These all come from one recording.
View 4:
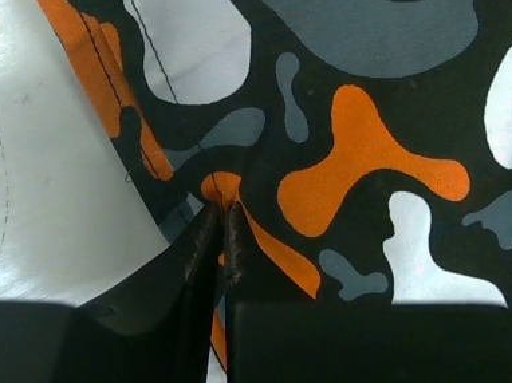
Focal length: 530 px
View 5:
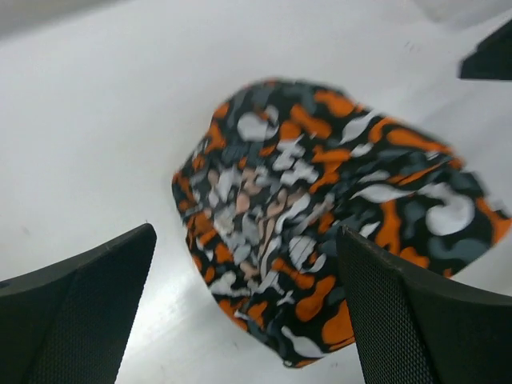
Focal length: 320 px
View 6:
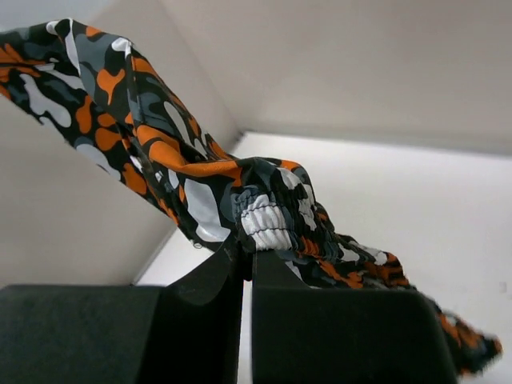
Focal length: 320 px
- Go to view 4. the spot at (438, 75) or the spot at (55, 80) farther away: The spot at (438, 75)
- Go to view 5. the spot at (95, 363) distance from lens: 3.9 inches
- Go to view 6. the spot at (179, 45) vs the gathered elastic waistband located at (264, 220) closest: The gathered elastic waistband located at (264, 220)
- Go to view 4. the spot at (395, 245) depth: 6.2 inches
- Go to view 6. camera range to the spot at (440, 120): 27.0 inches
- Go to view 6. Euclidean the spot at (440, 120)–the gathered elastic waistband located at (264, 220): 28.1 inches
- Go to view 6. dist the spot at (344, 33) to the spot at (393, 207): 15.3 inches
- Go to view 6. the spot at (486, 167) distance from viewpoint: 25.9 inches
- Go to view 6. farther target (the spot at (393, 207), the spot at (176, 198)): The spot at (393, 207)
